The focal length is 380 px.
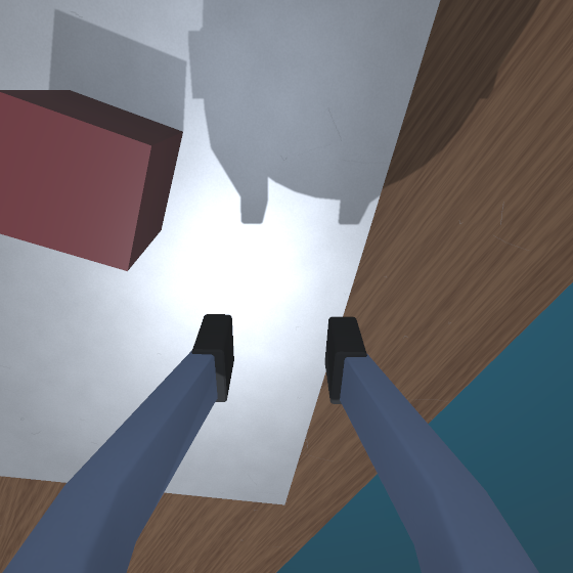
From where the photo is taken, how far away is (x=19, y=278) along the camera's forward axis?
18.2 centimetres

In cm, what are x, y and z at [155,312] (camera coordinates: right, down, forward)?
(-6.6, 1.3, 19.2)

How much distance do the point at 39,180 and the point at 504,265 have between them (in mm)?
198

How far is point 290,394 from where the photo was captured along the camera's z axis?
21.9 centimetres

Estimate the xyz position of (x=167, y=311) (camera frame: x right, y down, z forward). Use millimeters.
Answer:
(-60, 13, 192)

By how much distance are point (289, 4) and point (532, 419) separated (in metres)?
1.476

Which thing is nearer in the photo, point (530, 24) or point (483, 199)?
point (530, 24)

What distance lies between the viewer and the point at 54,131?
0.113m

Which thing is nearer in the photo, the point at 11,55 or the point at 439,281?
the point at 11,55

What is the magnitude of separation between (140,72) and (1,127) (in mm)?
55

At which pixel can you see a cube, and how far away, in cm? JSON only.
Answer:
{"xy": [83, 175], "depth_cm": 11.8}

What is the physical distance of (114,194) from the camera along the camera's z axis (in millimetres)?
121

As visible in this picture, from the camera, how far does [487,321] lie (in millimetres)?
203

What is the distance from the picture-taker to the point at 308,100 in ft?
0.493

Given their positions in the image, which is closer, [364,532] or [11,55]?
[11,55]

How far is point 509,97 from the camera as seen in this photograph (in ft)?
0.504

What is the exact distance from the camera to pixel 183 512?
270mm

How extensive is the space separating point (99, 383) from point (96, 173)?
0.448ft
